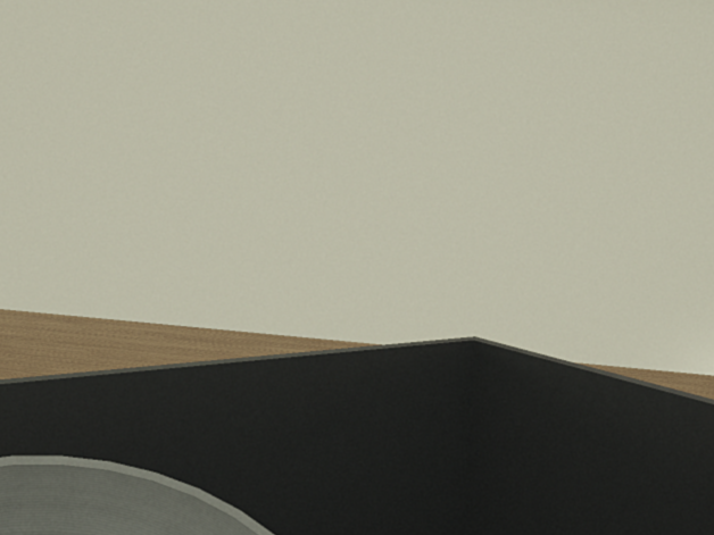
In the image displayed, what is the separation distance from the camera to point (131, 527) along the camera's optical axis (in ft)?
1.028

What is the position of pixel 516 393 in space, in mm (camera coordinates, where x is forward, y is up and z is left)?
(492, -51, -64)

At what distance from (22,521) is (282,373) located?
0.162 m

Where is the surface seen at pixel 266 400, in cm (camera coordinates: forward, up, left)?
(45.5, -4.9, 3.3)

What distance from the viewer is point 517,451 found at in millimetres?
493

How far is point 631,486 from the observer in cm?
44.5

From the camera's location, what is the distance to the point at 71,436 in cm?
41.1

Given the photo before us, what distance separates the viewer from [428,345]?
0.498 m

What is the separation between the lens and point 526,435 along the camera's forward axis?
19.23 inches

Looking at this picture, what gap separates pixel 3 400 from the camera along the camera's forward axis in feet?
1.297

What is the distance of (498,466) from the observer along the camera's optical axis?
0.503 metres

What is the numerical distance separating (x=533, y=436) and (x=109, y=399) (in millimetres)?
170

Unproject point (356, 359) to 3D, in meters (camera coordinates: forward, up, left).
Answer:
(0.477, -0.036, 0.000)

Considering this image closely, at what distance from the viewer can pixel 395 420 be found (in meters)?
0.493
